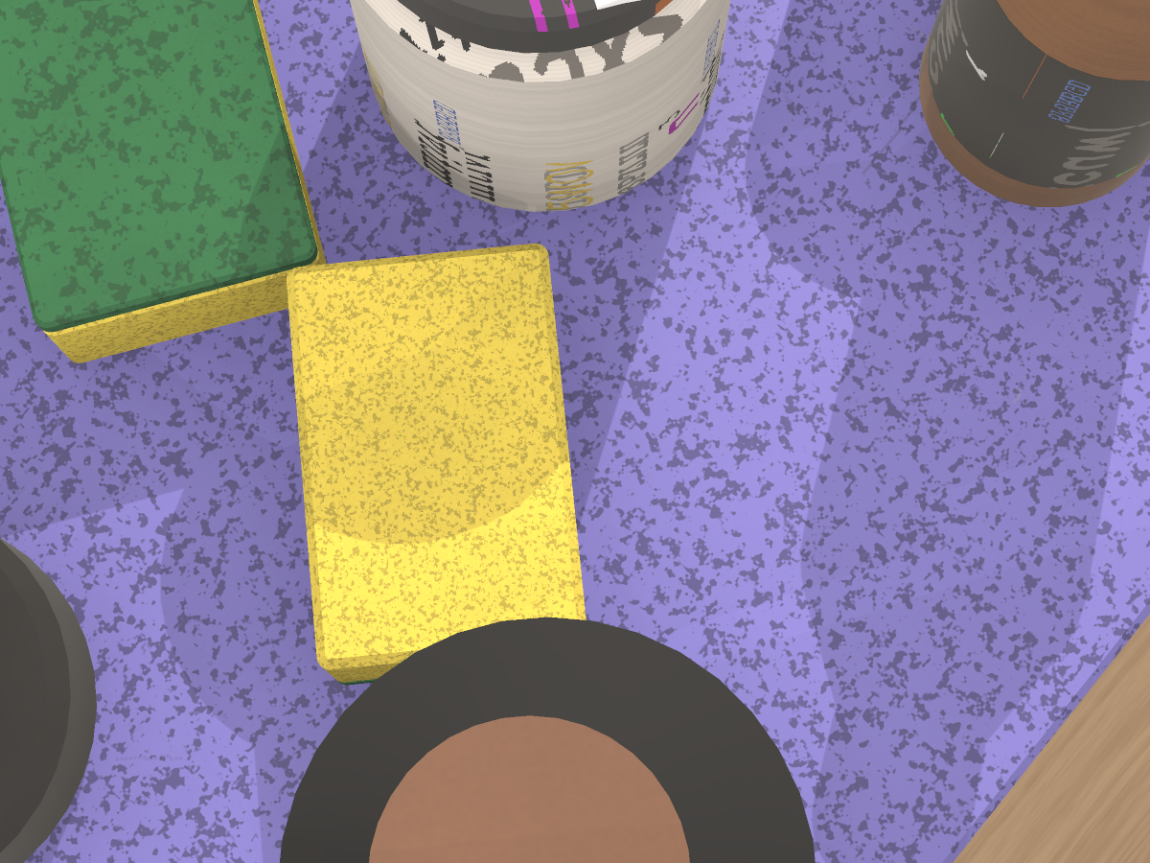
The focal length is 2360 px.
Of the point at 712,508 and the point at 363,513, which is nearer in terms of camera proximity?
the point at 363,513

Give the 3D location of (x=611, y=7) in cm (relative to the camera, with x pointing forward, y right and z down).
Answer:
(43.5, 0.7, -7.8)

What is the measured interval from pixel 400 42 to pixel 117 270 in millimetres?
88

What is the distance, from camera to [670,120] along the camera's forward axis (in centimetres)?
50.8

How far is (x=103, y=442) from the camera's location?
1.750 feet

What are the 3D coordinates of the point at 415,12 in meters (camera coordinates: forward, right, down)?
(0.447, -0.030, -0.079)

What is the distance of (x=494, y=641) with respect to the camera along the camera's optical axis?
1.082 ft

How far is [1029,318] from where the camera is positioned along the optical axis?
538 millimetres

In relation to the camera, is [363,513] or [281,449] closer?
[363,513]

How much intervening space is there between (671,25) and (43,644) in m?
0.182

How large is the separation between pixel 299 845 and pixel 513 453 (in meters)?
0.179

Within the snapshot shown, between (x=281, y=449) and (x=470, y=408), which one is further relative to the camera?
(x=281, y=449)

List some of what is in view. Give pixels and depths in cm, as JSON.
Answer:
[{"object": "sponge", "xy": [430, 451], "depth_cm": 49.4}]

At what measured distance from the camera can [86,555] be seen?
528 mm

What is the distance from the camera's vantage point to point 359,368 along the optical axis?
497 mm

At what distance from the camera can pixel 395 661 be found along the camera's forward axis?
48.7 cm

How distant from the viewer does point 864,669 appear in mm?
523

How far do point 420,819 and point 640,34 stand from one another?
259 millimetres
